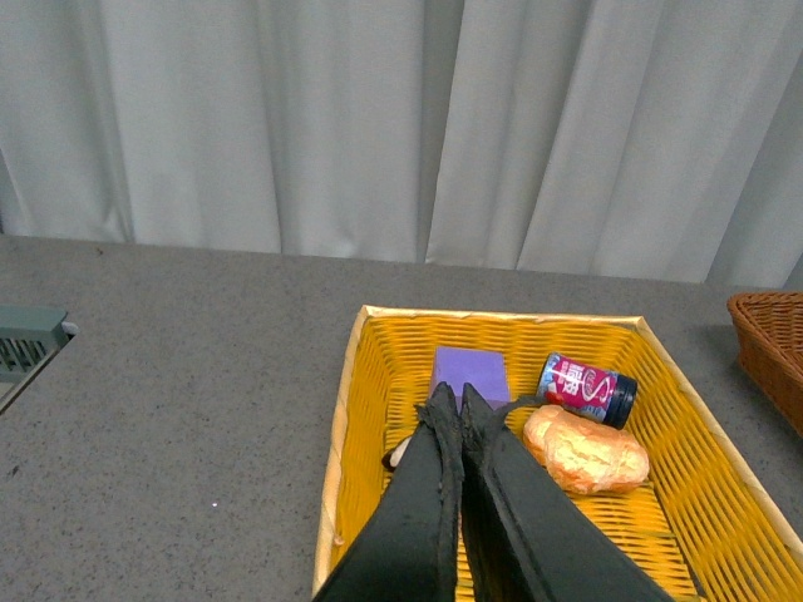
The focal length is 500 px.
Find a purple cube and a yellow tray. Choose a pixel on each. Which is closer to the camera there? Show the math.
Purple cube: pixel (469, 373), depth ≈ 40.8 cm
Yellow tray: pixel (341, 439), depth ≈ 34.4 cm
Compare the depths: 34.4 < 40.8
Closer: yellow tray
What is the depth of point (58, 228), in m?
0.68
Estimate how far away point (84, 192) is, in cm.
65.1
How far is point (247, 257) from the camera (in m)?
0.68
